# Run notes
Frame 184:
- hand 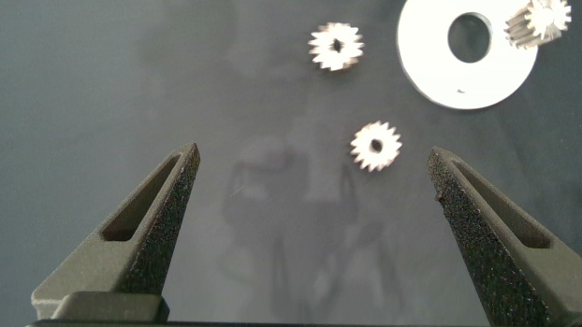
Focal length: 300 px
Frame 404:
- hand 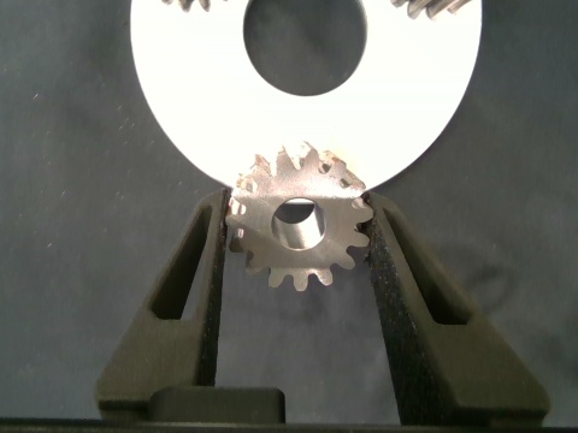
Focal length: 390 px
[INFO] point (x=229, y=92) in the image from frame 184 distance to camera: 28.5 centimeters
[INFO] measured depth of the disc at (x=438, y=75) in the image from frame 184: 28.9 centimeters
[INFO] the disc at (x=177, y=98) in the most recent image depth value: 15.5 centimeters
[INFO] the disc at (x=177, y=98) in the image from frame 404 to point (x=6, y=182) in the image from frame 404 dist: 8.6 centimeters
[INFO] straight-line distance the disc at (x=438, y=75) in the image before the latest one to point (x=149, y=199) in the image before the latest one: 28.5 centimeters
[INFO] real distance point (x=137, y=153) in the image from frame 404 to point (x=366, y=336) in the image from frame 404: 13.5 centimeters
